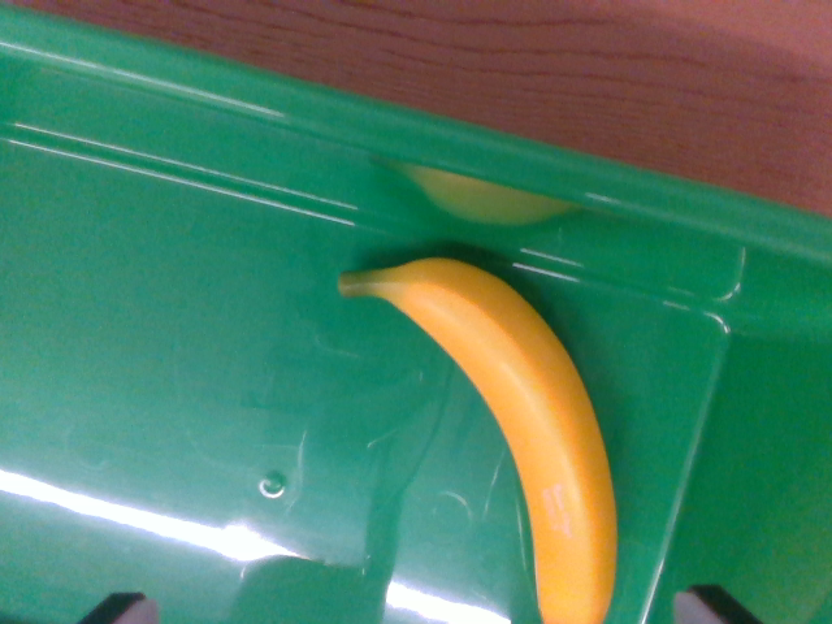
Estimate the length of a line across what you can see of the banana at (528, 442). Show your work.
Real size ≈ 14.8 cm
Endpoints: (416, 262), (613, 580)
Apparent size = √((613 − 416)² + (580 − 262)²) = 374 px
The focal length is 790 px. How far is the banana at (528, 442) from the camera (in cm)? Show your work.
Depth = focal length × real size / apparent size = 790 × 14.8 / 374 = 31.3 cm
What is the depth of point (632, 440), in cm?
34.3
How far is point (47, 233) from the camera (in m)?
0.32
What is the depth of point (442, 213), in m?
0.33
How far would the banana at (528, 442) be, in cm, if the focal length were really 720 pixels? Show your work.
Depth = focal length × real size / apparent size = 720 × 14.8 / 374 = 28.5 cm
